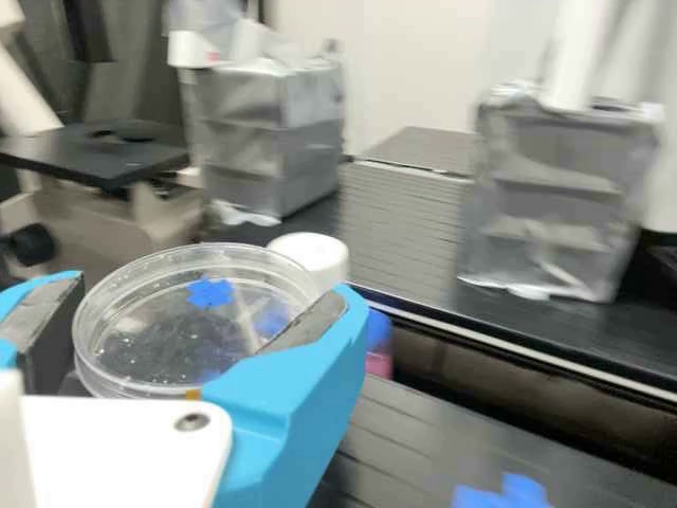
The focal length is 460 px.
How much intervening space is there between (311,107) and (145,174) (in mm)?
166

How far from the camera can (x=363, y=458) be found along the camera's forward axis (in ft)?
0.609

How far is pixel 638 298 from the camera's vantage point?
29.6 centimetres

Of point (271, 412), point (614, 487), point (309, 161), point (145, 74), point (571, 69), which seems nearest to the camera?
point (271, 412)

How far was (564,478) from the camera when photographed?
0.583 ft

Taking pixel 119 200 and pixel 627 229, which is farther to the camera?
pixel 119 200

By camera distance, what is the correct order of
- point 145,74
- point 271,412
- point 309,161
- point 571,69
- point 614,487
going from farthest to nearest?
1. point 145,74
2. point 309,161
3. point 571,69
4. point 614,487
5. point 271,412

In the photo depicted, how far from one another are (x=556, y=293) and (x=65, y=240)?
489 mm

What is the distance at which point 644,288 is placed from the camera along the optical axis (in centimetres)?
30.4

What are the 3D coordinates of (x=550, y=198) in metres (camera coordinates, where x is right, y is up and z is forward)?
(0.122, 0.033, 0.274)

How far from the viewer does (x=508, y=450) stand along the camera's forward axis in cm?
18.9

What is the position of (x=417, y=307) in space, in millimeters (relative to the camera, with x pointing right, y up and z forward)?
(46, -33, 285)

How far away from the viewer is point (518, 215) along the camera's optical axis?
283 mm

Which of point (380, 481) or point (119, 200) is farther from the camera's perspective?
point (119, 200)

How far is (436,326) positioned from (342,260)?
0.269 ft

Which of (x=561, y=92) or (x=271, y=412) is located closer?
(x=271, y=412)

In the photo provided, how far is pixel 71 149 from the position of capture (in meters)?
0.451

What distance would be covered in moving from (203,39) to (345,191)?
181 mm

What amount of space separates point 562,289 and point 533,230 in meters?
0.044

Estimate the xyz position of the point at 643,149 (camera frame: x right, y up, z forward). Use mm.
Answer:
(162, 56, 251)

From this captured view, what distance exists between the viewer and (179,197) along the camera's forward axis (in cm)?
46.9

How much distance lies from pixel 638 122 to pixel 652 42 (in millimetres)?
79

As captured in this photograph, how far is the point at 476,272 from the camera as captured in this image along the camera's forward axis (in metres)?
0.305
